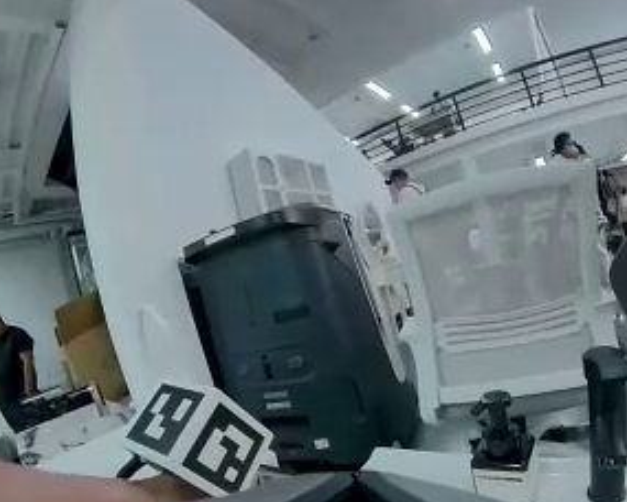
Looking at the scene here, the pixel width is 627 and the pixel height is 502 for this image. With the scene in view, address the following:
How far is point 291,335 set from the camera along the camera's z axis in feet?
3.33

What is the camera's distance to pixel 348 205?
3601 millimetres

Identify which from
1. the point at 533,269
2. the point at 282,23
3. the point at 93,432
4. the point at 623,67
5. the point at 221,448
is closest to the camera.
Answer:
the point at 221,448

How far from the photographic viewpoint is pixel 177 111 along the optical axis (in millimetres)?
2283

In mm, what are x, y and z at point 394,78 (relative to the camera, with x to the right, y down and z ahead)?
(1389, -3163, 5717)

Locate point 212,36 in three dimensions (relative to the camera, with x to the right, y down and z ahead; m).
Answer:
(-0.928, -1.939, 2.806)

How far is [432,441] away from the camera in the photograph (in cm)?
113.7

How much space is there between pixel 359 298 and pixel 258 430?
934 millimetres

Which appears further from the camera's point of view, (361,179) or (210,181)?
(361,179)

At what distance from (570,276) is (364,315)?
0.68m

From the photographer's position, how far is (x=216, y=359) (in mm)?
1153

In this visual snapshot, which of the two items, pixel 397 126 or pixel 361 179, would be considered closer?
pixel 361 179

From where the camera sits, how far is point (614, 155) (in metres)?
4.11

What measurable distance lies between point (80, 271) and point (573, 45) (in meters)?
6.69

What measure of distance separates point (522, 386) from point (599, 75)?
5.30 m

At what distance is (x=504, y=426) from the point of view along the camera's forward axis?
296 mm

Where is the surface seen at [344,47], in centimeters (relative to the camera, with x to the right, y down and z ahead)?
(46.0, -357.8, 552.2)

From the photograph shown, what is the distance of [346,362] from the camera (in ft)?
3.20

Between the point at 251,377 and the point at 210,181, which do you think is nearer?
the point at 251,377

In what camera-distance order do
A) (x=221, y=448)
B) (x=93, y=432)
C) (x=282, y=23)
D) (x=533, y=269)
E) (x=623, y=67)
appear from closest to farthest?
(x=221, y=448)
(x=533, y=269)
(x=93, y=432)
(x=623, y=67)
(x=282, y=23)

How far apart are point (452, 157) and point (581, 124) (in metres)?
2.00

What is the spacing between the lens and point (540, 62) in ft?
13.32

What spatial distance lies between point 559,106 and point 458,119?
1608mm
